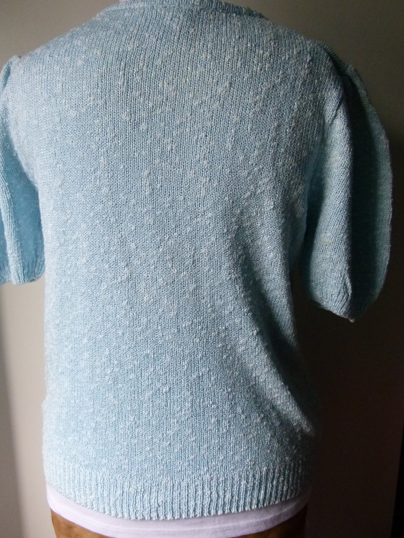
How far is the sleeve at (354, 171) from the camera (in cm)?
54.5
